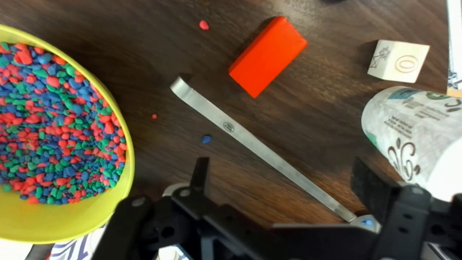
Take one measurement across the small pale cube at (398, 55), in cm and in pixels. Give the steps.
Real size ≈ 3.1 cm
Opposite edges: (395, 81), (401, 41)
Size in the image = √((401 − 395)² + (81 − 41)²) = 40 px
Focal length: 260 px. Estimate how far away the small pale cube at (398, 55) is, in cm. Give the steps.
Distance from the camera = focal length × real size ÷ size in the image = 260 × 3.1 ÷ 40 = 20.1 cm
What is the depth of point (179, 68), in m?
0.236
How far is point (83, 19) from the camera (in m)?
0.219
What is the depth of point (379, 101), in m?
0.237
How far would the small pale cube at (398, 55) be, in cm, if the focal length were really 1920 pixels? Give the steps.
Distance from the camera = focal length × real size ÷ size in the image = 1920 × 3.1 ÷ 40 = 148.8 cm
